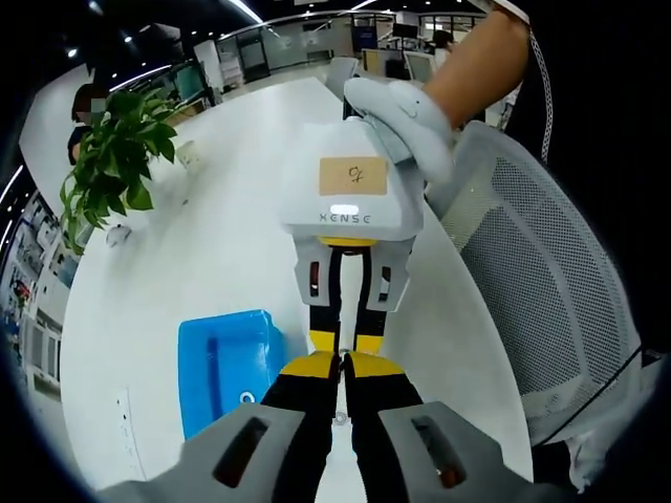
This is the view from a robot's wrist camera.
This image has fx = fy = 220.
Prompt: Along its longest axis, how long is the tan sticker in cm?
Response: 2.5 centimetres

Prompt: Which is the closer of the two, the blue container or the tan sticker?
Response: the tan sticker

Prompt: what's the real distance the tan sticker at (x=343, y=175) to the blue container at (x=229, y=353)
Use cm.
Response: 25.2 centimetres

